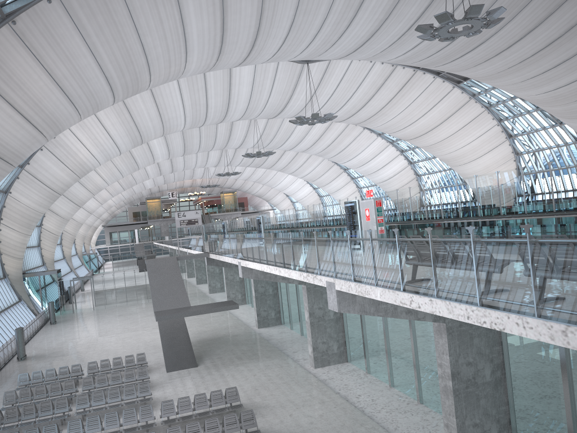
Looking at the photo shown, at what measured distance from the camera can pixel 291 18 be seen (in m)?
26.5

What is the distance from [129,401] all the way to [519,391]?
46.8 ft

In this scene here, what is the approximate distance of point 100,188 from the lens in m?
60.4

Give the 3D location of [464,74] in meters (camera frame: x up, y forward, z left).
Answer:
(10.95, 38.44, -13.50)

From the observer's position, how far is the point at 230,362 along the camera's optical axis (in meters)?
23.7

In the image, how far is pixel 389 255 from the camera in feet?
28.5

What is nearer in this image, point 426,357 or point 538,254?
point 538,254

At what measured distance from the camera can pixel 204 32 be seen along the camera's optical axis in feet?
82.4

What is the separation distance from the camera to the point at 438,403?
15.5 metres

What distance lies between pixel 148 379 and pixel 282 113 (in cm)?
3238

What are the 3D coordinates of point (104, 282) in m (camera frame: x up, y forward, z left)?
(-6.18, 46.68, 17.19)

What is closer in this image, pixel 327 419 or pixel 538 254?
pixel 538 254

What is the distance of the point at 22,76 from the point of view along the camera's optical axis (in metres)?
21.4

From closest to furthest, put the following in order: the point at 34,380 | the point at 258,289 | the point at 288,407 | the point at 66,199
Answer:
the point at 288,407, the point at 34,380, the point at 258,289, the point at 66,199

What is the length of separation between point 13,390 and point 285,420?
36.8ft

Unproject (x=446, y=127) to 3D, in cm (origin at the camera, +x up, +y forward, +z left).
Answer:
(903, 5082, -1607)

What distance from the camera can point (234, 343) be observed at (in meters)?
27.3

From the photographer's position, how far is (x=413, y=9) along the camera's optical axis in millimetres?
28239

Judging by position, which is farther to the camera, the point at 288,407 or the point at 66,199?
the point at 66,199

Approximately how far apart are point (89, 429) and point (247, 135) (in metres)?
50.4

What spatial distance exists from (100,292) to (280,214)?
69.2 ft

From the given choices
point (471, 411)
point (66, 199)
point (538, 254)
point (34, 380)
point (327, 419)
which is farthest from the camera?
point (66, 199)

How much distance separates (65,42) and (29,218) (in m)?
23.7
